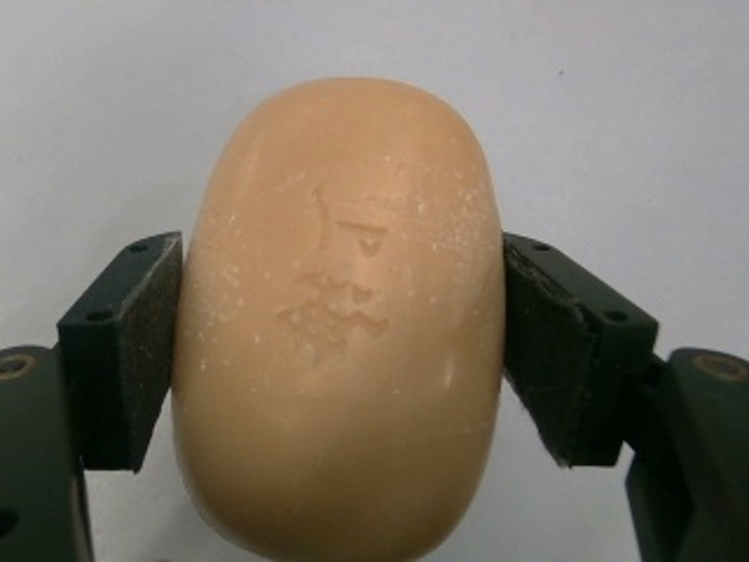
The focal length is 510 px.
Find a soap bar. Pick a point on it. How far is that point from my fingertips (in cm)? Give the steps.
Where the fingertips would meet: pixel (324, 259), depth ≈ 10.8 cm
Soap bar: pixel (340, 307), depth ≈ 7.7 cm
Forward = object depth − fingertip depth = 7.7 − 10.8 = -3.1 cm
Right of the fingertips ≈ 0.1 cm
Down from the fingertips ≈ 0.9 cm
Total distance = √(forward² + right² + down²) = √((-3.1)² + 0.1² + 0.9²) = 3.2 cm
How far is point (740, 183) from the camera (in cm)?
15.9
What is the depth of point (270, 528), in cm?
7.7
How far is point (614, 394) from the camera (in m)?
0.07
